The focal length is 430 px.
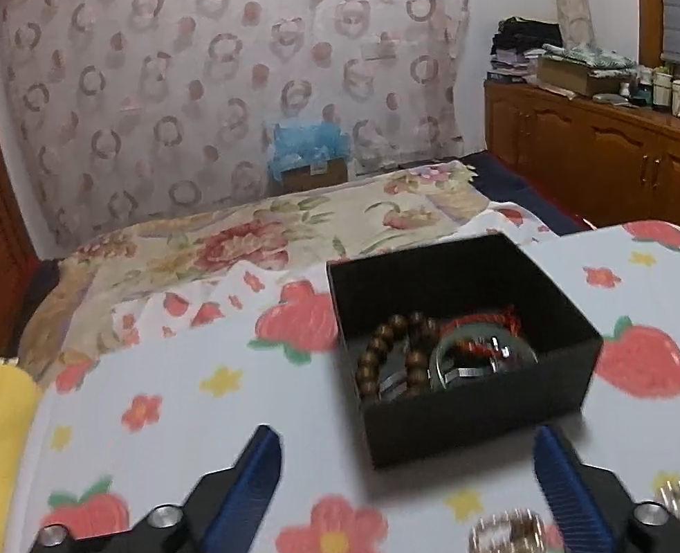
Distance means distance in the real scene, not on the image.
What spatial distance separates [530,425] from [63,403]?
35.2 centimetres

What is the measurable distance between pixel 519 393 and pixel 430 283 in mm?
120

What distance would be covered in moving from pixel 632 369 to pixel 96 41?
2.215 metres

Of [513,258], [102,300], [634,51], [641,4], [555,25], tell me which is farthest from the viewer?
[555,25]

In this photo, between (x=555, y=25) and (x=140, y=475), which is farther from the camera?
(x=555, y=25)

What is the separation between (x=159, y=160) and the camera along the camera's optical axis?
1890mm

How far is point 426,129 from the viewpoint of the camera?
6.848 ft

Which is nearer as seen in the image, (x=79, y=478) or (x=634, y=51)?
(x=79, y=478)

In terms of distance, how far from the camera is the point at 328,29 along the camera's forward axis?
1803 millimetres

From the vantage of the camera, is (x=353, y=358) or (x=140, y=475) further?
(x=353, y=358)

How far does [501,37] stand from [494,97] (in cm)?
34.4

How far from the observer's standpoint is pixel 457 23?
1.856 m

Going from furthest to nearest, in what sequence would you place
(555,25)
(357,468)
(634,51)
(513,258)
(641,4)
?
(555,25) > (634,51) > (641,4) > (513,258) > (357,468)

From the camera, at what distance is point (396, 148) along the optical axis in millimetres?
2120

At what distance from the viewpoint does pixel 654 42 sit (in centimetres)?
131.3

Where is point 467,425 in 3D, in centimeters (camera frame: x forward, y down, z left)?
(19.6, 7.4, -6.3)

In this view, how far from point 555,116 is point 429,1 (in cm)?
85.5

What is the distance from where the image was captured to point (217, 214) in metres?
1.357

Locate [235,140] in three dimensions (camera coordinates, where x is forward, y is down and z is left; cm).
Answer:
(196.4, -66.0, 52.1)

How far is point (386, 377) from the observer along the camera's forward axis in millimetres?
263

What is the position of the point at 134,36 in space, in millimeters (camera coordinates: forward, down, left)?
(1576, -1115, 988)

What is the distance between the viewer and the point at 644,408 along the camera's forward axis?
0.655 ft

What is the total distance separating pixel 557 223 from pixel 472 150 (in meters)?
1.402
